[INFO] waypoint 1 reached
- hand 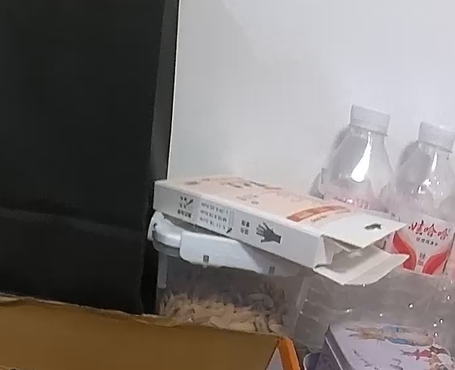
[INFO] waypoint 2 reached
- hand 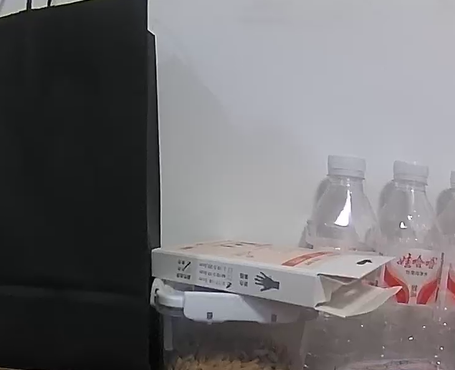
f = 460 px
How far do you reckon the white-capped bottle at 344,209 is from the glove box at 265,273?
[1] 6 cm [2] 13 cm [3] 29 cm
2
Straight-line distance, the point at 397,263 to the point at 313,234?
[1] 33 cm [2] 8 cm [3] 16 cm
2
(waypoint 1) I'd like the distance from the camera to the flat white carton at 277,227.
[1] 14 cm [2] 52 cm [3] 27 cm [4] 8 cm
3
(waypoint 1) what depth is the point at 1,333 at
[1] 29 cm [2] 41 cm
1
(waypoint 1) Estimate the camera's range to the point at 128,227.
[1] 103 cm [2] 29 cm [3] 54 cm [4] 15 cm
2
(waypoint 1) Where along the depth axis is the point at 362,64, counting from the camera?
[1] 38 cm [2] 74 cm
1
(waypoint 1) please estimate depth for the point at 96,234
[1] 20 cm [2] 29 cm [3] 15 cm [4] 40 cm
2
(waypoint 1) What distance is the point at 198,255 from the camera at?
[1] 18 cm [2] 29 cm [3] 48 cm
2
